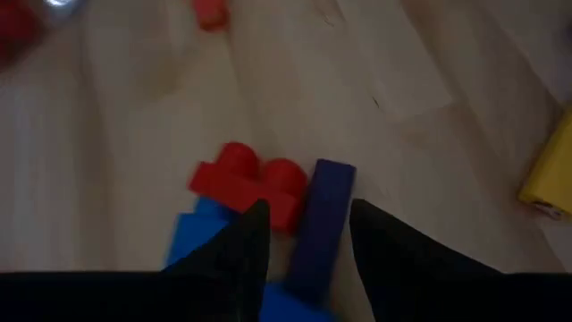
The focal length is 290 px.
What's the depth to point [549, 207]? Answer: Maybe 15.5 centimeters.
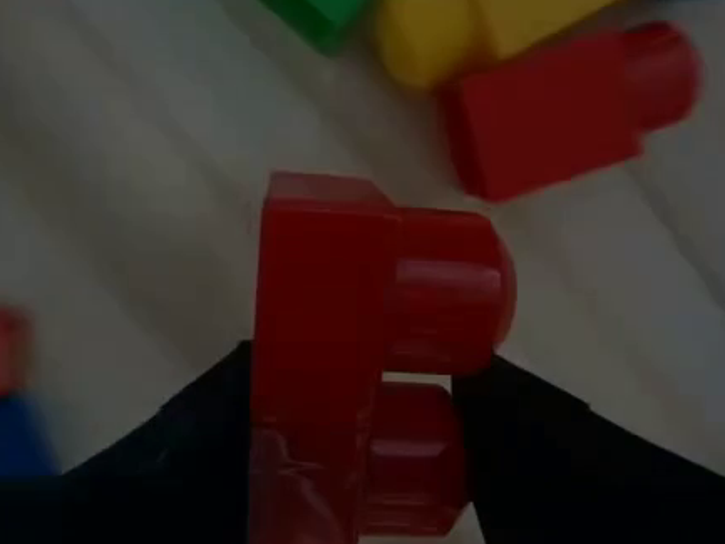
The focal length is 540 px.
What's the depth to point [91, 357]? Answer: Maybe 17.6 centimeters.
